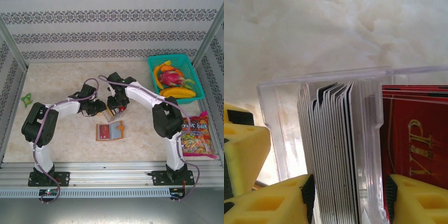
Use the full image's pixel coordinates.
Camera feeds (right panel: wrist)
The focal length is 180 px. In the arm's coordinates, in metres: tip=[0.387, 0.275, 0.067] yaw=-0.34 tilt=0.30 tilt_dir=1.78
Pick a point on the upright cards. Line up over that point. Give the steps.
Upright cards: pixel (333, 154)
Spot straight below the gripper: (350, 183)
Offset right in the picture ≈ -0.009 m
Offset up in the picture ≈ 0.016 m
Picture right, in the arm's axes = (cos(yaw), sin(yaw)) = (cos(-0.34), sin(-0.34)) = (0.943, -0.333)
Picture up, in the arm's axes = (-sin(yaw), cos(yaw)) = (0.333, 0.943)
Move = offset right × picture right + offset up × picture up = -0.009 × (0.943, -0.333) + 0.016 × (0.333, 0.943) = (-0.003, 0.018) m
New position = tip + move = (0.387, 0.275) + (-0.003, 0.018) = (0.384, 0.293) m
Length of the move = √((-0.003)² + 0.018²) = 0.018 m
Lined up before the move (within 0.02 m)? 0.018 < 0.02, so yes
